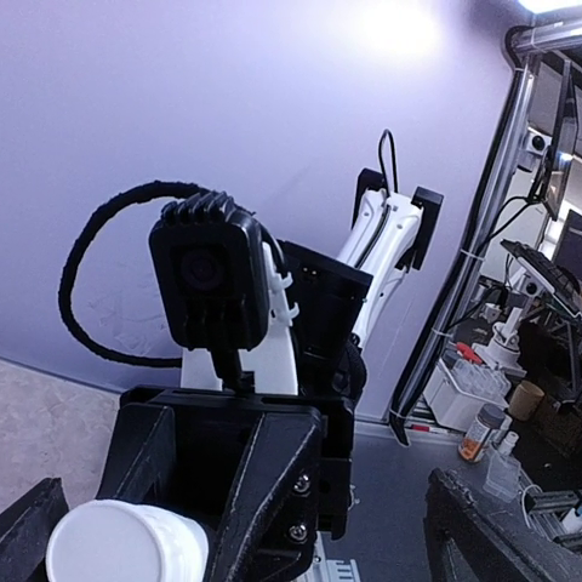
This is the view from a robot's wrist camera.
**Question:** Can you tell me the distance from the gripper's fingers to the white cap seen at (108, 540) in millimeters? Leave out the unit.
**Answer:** 34

